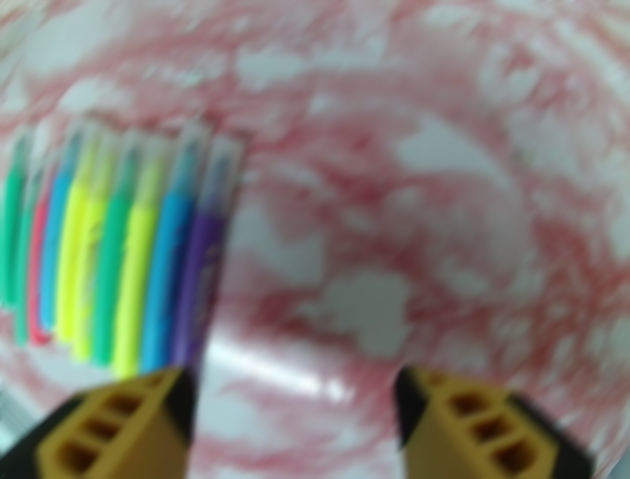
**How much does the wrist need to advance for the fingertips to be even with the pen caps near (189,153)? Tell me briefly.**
0.092 m along the approach axis.

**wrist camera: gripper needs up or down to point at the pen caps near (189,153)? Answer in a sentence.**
Nudge it up.

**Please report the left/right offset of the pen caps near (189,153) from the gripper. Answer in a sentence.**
I'd say 0.054 m left.

